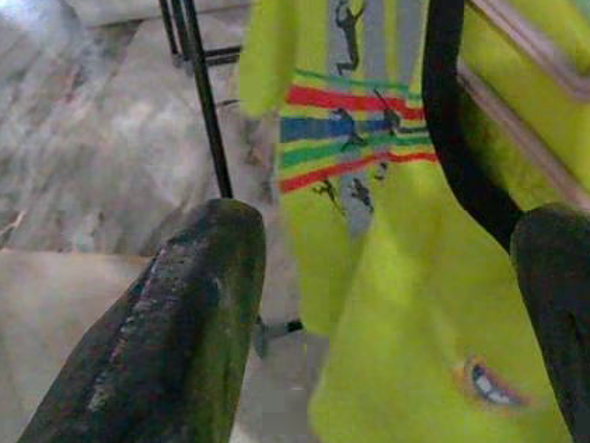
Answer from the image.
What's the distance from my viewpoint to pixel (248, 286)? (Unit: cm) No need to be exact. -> Approximately 9 cm
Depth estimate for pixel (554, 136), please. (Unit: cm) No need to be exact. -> Approximately 19 cm
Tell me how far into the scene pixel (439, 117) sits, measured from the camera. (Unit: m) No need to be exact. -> Approximately 0.22 m
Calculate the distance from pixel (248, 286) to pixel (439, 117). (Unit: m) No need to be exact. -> Approximately 0.16 m
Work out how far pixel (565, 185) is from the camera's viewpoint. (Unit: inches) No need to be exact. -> Approximately 8 in
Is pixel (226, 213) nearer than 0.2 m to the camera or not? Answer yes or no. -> Yes
